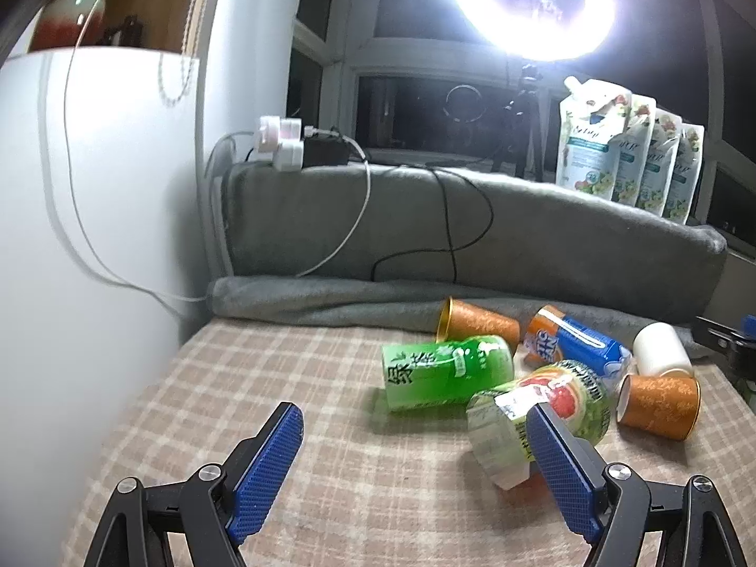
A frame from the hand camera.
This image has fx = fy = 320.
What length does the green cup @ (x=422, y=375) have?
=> 0.115 meters
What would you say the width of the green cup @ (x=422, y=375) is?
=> 0.056 meters
